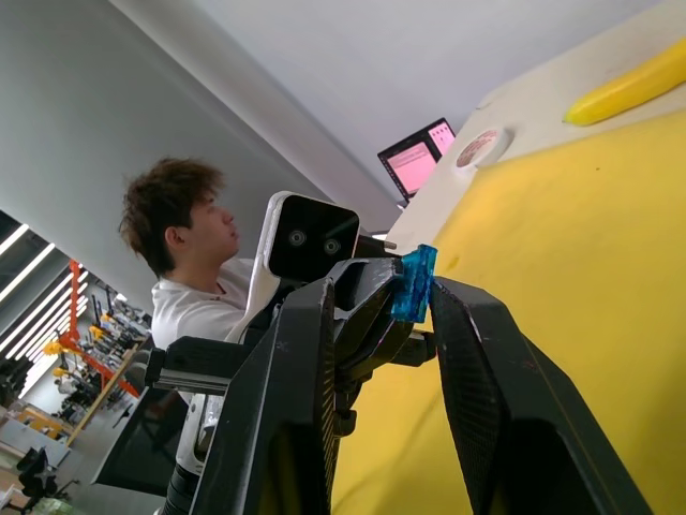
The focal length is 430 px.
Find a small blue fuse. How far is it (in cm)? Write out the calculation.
Position in the image: (413, 282)
Edge pixels: (408, 322), (419, 245)
Size in pixels = √((419 − 408)² + (322 − 245)²) = 78 px
True size ≈ 2.0 cm
Depth = focal length × true size ÷ size in pixels = 430 × 2.0 ÷ 78 = 11.0 cm
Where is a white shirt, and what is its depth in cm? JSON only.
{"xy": [193, 305], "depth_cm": 84.9}
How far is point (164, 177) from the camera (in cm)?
86.3
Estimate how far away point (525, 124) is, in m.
0.663
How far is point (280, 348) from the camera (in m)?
0.070
